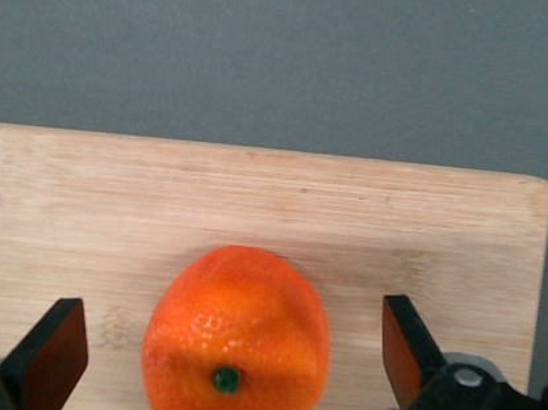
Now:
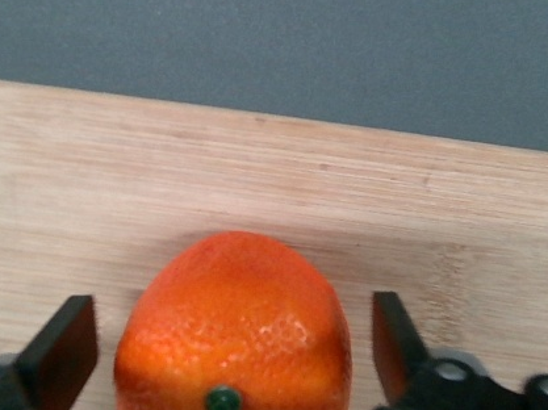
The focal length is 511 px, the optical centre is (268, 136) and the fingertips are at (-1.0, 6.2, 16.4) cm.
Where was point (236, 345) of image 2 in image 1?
[234, 334]
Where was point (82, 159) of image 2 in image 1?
[107, 191]
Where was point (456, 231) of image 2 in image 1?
[415, 240]
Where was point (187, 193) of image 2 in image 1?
[193, 216]
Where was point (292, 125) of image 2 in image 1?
[277, 157]
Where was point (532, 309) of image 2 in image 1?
[481, 302]
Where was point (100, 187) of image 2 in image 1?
[122, 213]
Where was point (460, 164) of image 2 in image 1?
[416, 185]
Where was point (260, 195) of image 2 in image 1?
[253, 215]
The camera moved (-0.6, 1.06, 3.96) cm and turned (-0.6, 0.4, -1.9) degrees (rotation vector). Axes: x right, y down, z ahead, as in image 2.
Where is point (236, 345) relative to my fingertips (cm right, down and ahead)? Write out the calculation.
Same point in image 1: (234, 334)
Lens distortion: small
Corrected for the turn = (234, 334) rotated by (0.6, -0.4, 1.9) degrees = (224, 327)
Disparity in y = 327 − 345 = -18 px
Pixels from centre = 327 − 136 = 191 px
Depth = (focal length × move down − pixels from centre × move ahead) / disparity = (511 × 1.06 − 191 × 3.96) / (-18) = (541.66 − 756.36) / (-18) = -214.7 / (-18) = 11.9 cm
Right of the camera = (x − centre x) × depth / focal length = (236 − 268) × 11.9 / 511 = -0.7 cm
Down from the camera = (y − centre y) × depth / focal length = (345 − 136) × 11.9 / 511 = 4.9 cm
From the fingertips = (right, down, depth) − fingertips = (-0.7, 4.9, 11.9) − (-1.0, 6.2, 16.4) = (0.3, -1.3, -4.5) cm
Between the fingers? maybe
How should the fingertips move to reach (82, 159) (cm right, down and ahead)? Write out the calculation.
Same point in image 1: (107, 191)
Lens distortion: small
Corrected for the turn = (107, 191) rotated by (0.6, -0.4, 1.9) degrees = (102, 180)
Disparity in y = 180 − 159 = 21 px
Pixels from centre = 180 − 136 = 44 px
Depth = (focal length × move down − pixels from centre × move ahead) / disparity = (511 × 1.06 − 44 × 3.96) / 21 = (541.66 − 174.24) / 21 = 367.42 / 21 = 17.5 cm
Right of the camera = (x − centre x) × depth / focal length = (82 − 268) × 17.5 / 511 = -6.4 cm
Down from the camera = (y − centre y) × depth / focal length = (159 − 136) × 17.5 / 511 = 0.8 cm
From the fingertips = (right, down, depth) − fingertips = (-6.4, 0.8, 17.5) − (-1.0, 6.2, 16.4) = (-5.4, -5.4, 1.1) cm
Between the fingers? no
